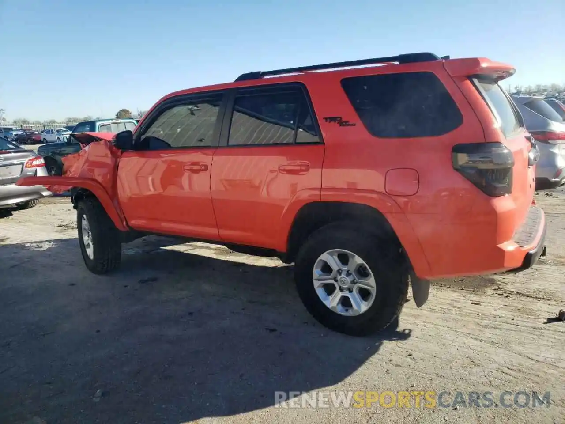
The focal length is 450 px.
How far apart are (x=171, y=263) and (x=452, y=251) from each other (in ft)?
12.0

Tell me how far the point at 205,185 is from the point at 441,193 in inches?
81.6

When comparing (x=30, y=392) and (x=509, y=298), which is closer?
(x=30, y=392)

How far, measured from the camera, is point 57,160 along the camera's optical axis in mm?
13703

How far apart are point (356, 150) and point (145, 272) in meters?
3.17

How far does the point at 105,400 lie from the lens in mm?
2740

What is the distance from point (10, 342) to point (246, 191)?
2.22m

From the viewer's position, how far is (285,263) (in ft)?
12.6

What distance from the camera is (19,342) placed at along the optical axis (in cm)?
354

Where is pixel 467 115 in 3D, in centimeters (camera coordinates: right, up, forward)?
(117, 61, 284)

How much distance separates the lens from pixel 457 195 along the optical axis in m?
2.80

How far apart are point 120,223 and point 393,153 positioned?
3214mm

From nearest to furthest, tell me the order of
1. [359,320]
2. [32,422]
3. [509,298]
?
[32,422] → [359,320] → [509,298]

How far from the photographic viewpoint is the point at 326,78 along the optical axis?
345cm

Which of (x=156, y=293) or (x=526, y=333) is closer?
(x=526, y=333)

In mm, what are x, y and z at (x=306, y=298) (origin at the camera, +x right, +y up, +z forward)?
(187, -683, 3539)

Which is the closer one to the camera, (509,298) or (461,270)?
(461,270)

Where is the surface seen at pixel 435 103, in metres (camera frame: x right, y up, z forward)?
(1.01, 0.72, 2.96)

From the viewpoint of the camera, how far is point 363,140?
3.15m

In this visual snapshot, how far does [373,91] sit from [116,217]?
10.3ft

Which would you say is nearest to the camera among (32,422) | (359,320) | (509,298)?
(32,422)

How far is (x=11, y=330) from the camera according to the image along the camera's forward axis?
3.76 metres

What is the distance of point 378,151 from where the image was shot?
307 cm
